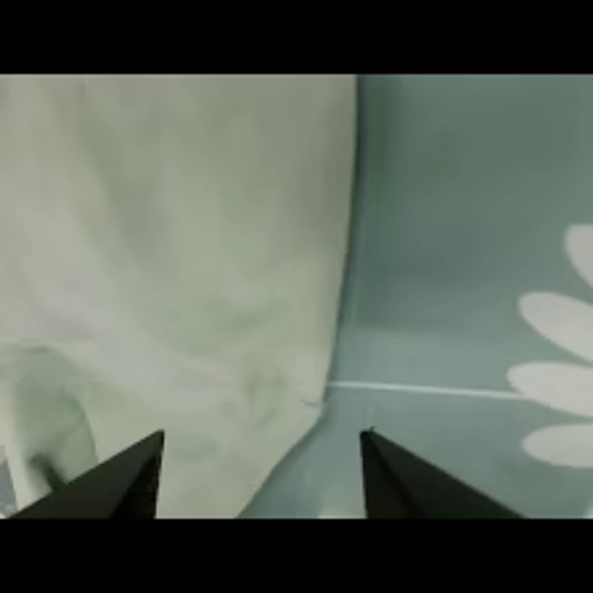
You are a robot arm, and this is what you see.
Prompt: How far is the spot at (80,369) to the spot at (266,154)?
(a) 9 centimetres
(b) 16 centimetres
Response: b

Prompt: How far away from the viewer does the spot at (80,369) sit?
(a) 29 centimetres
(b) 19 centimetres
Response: a

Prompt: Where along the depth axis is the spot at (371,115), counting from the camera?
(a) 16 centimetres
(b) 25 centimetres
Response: a

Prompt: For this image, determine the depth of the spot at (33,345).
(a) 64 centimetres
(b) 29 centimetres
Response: b

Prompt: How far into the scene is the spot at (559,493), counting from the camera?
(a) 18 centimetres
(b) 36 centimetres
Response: a

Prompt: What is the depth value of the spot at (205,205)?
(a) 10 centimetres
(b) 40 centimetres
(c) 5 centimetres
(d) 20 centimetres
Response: d

